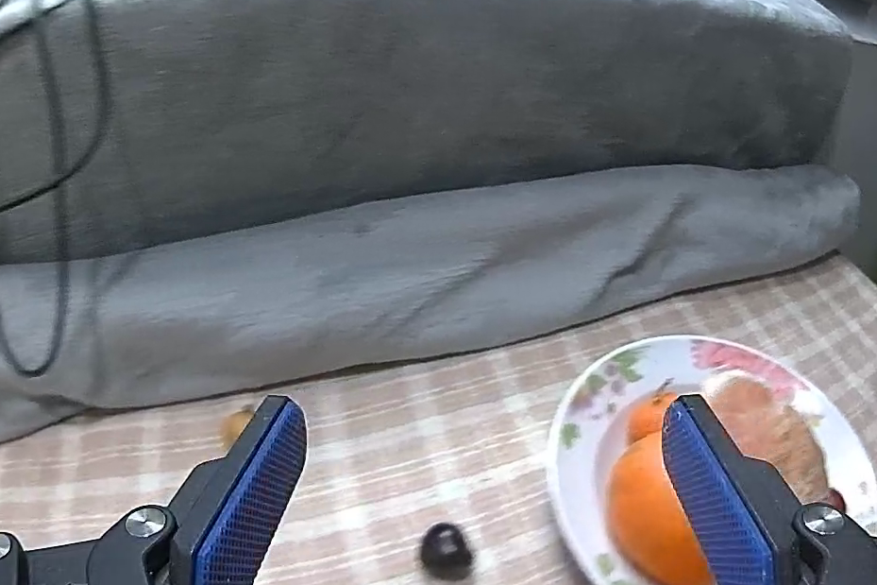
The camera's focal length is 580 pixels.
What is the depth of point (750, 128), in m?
0.405
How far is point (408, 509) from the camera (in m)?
0.247
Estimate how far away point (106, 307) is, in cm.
23.5
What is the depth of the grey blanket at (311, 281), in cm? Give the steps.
Real size ≈ 7.9 cm
Edge pixels: (302, 218), (326, 370)
Apparent size = √((326 - 302)² + (370 - 218)²) = 154 px
Depth = focal length × real size / apparent size = 580 × 7.9 / 154 = 29.8 cm
